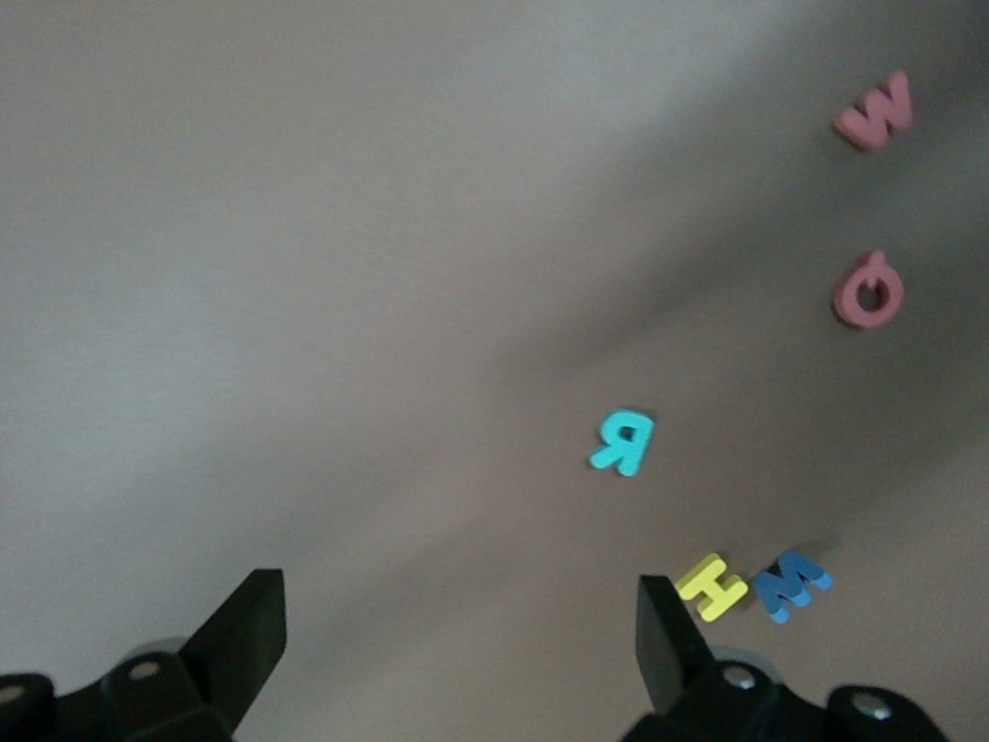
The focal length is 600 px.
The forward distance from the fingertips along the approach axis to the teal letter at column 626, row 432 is 16.7 centimetres.
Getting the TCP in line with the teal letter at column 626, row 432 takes 8.0 centimetres to the right and 1.8 centimetres up.
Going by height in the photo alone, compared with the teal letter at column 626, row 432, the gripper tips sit lower.
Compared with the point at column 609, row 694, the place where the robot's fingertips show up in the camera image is higher.
